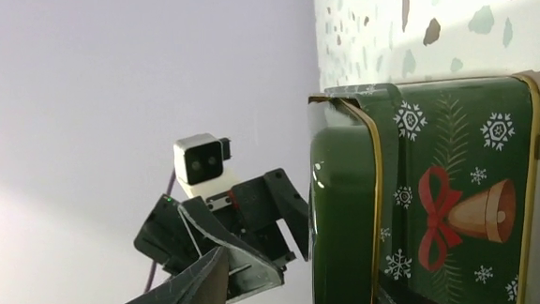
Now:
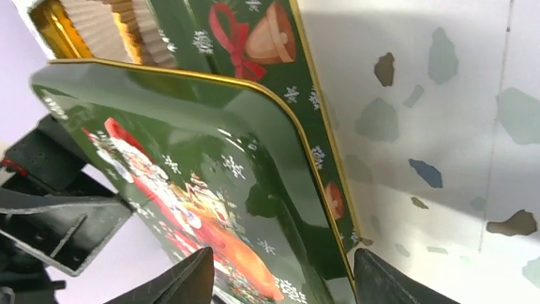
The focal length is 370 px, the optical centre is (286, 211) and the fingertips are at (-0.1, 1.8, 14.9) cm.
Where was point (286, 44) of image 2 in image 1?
[500, 224]
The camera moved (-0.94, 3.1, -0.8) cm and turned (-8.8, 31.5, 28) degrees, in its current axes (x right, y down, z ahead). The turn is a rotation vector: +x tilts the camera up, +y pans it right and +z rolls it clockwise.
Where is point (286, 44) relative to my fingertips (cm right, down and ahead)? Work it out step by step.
Match in image 1: (500, 224)
Lens distortion: small
With the camera's turn undone = (500, 224) rotated by (8.8, -31.5, -28) degrees = (256, 125)
Parallax in y = 125 - 44 = 81 px
Pixels from centre = 125 - 211 = -86 px
Depth = (focal length × move down - pixels from centre × move ahead) / parallax = (370 × 3.1 - (-86) × (-0.8)) / 81 = (1147 - 68.8) / 81 = 1078.2 / 81 = 13.3 cm
Right of the camera = (x - centre x) × depth / focal length = (286 - 286) × 13.3 / 370 = 0.0 cm
Down from the camera = (y - centre y) × depth / focal length = (44 - 211) × 13.3 / 370 = -6.0 cm
From the fingertips = (right, down, depth) - fingertips = (0.0, -6.0, 13.3) - (-0.1, 1.8, 14.9) = (0.1, -7.8, -1.6) cm
Would closing now pinch that exact spot? no
